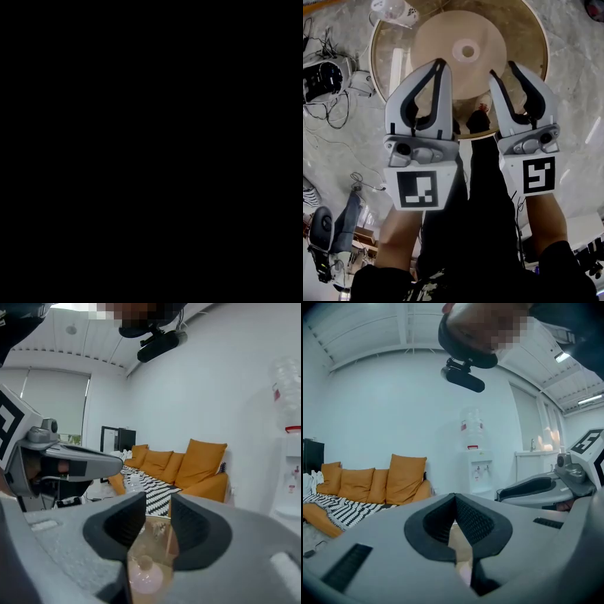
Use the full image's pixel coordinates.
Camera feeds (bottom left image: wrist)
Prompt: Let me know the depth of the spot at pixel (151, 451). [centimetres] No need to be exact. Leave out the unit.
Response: 160

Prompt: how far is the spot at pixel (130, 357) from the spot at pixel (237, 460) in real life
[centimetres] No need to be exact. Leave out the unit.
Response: 319

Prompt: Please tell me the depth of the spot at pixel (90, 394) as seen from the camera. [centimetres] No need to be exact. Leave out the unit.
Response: 229

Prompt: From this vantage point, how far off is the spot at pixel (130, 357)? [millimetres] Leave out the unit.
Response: 2042

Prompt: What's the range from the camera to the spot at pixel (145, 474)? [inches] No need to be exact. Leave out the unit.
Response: 51

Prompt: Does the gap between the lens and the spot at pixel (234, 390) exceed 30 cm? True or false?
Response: True

